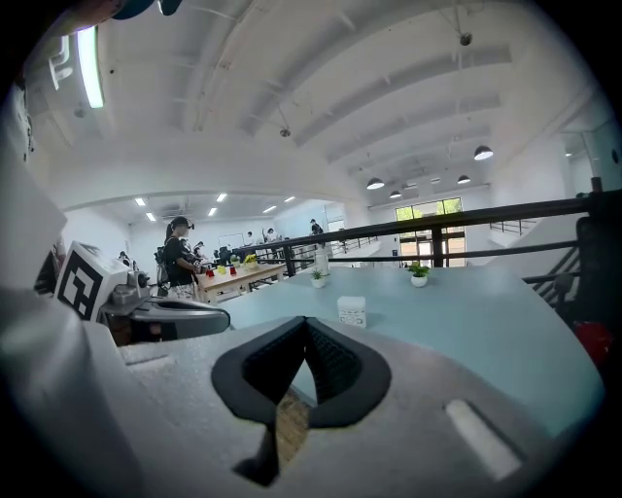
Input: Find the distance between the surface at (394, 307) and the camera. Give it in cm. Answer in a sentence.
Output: In this image, the depth of the surface at (394, 307) is roughly 42.0cm.
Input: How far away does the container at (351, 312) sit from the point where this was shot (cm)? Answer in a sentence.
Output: Along the camera's viewing axis, the container at (351, 312) is 36.1cm out.
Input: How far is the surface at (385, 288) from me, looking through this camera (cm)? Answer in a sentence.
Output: The camera sees the surface at (385, 288) at a depth of 57.4cm.
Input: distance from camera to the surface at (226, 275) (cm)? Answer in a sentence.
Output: Measured from the camera, the surface at (226, 275) is 148.5cm away.
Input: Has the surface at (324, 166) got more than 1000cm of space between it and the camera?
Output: No.
